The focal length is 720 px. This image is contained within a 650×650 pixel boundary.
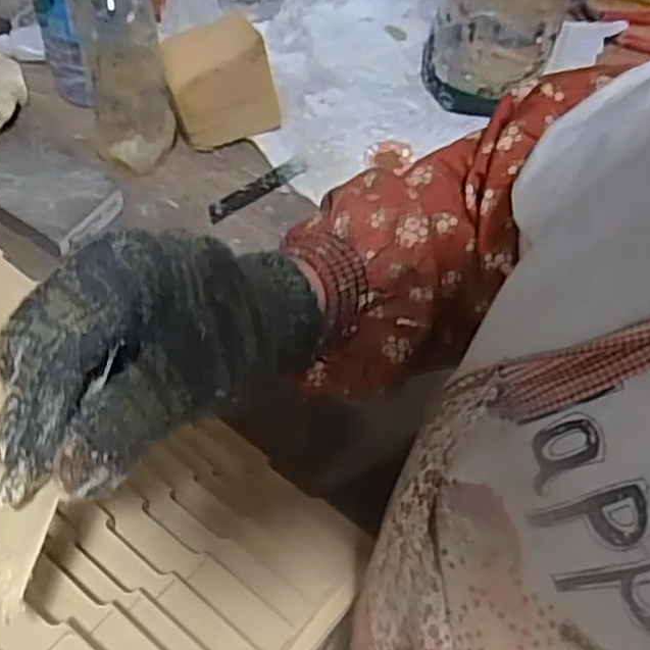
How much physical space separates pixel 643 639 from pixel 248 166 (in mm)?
465

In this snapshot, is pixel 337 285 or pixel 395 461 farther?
pixel 395 461

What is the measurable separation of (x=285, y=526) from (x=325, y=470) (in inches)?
3.20

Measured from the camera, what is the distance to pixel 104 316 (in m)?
0.219

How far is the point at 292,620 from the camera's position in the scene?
0.304m

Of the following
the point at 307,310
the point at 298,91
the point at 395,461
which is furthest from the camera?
the point at 298,91

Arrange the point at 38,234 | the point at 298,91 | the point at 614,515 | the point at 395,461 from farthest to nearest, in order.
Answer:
1. the point at 298,91
2. the point at 38,234
3. the point at 395,461
4. the point at 614,515

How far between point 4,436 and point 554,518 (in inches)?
6.80

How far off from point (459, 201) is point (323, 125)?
29.2cm

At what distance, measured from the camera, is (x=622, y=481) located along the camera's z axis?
0.717 ft

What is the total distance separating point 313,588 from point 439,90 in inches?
17.94

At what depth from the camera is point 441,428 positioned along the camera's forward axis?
0.272 m

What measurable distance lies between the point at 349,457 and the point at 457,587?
0.674 ft

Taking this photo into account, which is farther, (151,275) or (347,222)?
(347,222)

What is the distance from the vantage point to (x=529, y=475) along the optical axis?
0.781 ft

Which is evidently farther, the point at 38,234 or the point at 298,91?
the point at 298,91

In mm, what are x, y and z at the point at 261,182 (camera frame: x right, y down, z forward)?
(-52, -110, 580)

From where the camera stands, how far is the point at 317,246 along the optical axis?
1.011 ft

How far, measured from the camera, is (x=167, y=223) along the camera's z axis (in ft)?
1.803

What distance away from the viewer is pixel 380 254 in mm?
315

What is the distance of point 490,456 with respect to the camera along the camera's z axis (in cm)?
24.9

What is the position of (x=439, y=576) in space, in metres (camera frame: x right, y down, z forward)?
(0.040, 0.089, 0.253)

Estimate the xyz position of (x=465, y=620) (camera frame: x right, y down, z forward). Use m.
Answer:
(0.048, 0.102, 0.243)
